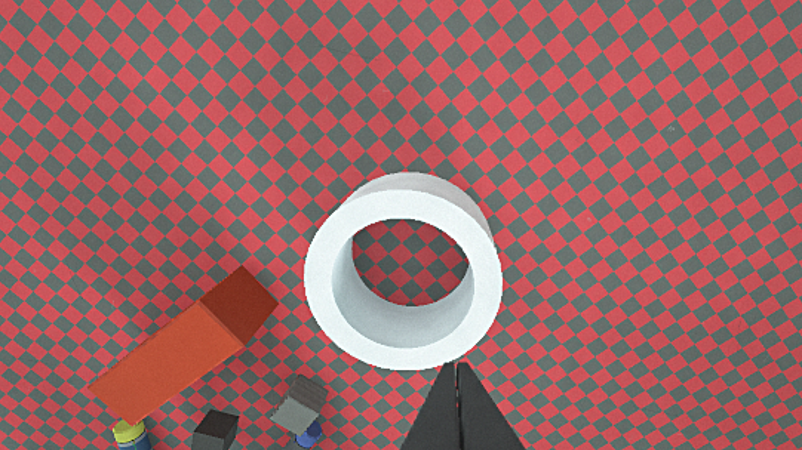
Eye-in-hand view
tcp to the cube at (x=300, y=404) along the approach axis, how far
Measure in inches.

Estimated 3.4 in.

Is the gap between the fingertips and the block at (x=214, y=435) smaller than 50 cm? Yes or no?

Yes

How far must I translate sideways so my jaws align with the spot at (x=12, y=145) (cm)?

About 26.4 cm left, I think.

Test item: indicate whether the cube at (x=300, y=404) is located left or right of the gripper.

Pretty sure it's left.

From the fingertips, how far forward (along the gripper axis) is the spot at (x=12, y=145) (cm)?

The spot at (x=12, y=145): 12.4 cm.

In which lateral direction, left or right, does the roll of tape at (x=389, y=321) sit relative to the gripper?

I'd say left.

